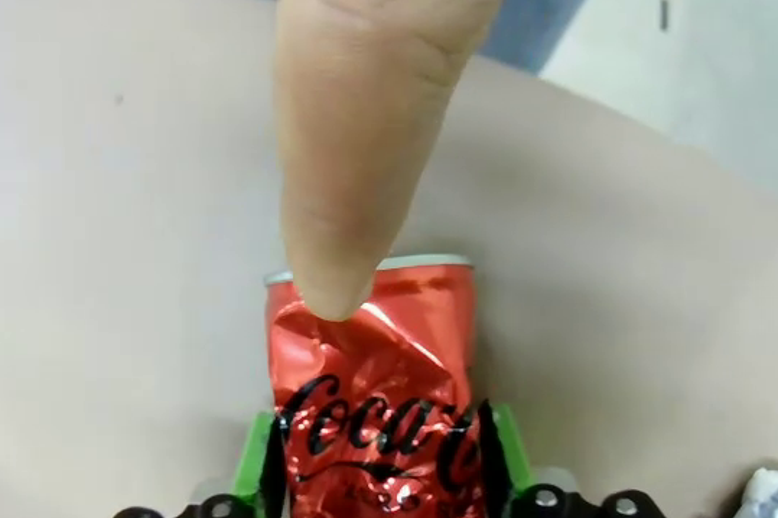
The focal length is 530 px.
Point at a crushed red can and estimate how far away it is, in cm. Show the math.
Location: (373, 387)
Edge pixels: (285, 440), (478, 431)
Span in pixels = √((478 − 285)² + (440 − 431)²) = 193 px
Physical span ≈ 4.3 cm
Depth = focal length × physical span / span in pixels = 530 × 4.3 / 193 = 11.8 cm
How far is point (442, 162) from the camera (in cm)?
14.8
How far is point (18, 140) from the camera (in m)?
0.173
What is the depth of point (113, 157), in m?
0.166
